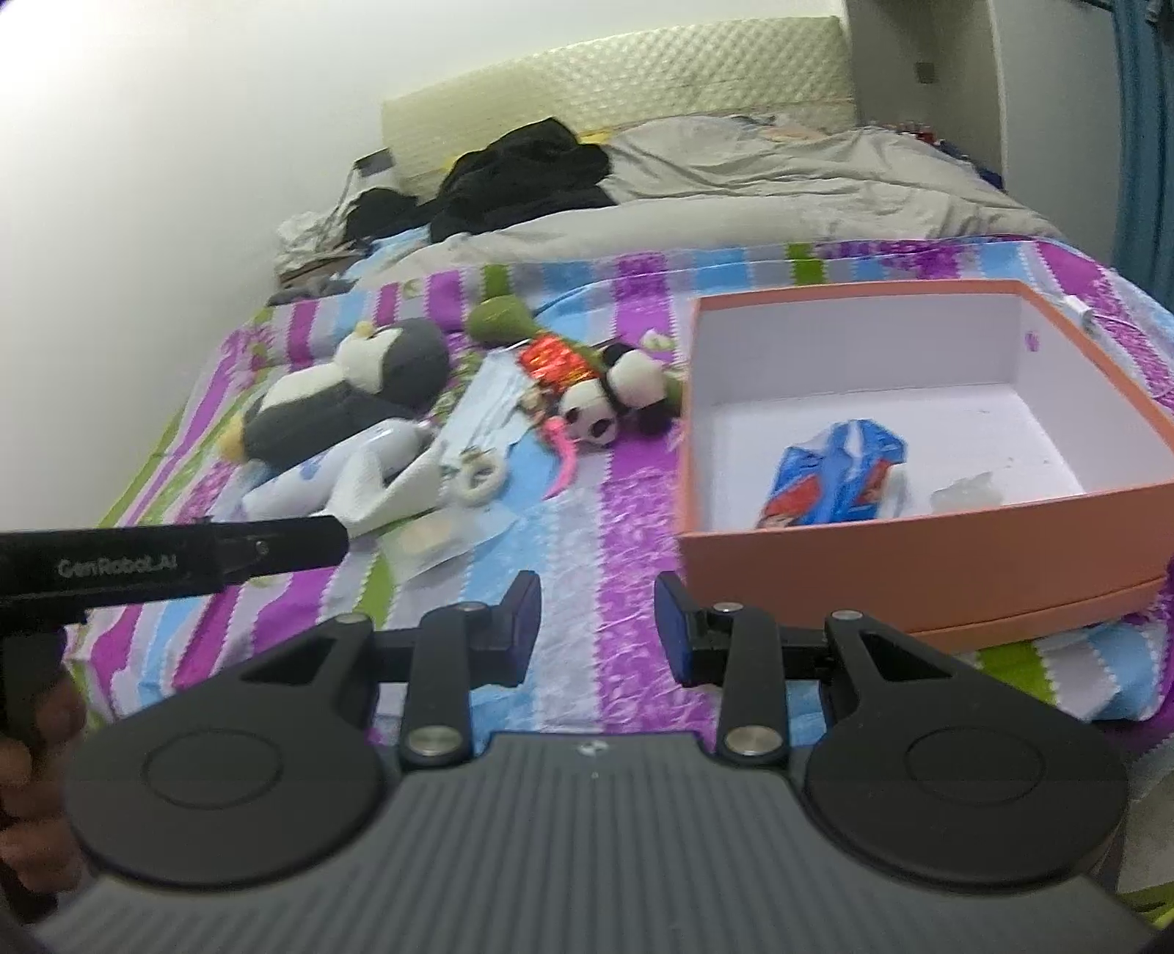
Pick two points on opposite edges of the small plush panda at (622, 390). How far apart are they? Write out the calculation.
Actual size ≈ 10.2 cm
Endpoints: (560, 404), (664, 382)
Size in the image = √((664 - 560)² + (404 - 382)²) = 106 px
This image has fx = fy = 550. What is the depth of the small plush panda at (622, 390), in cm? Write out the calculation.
Distance from the camera = focal length · actual size / size in the image = 550 · 10.2 / 106 = 52.9 cm
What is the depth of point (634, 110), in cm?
173.0
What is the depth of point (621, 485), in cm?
45.3
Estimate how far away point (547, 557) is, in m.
0.42
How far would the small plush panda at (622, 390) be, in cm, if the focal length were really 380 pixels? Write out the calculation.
Distance from the camera = focal length · actual size / size in the image = 380 · 10.2 / 106 = 36.6 cm
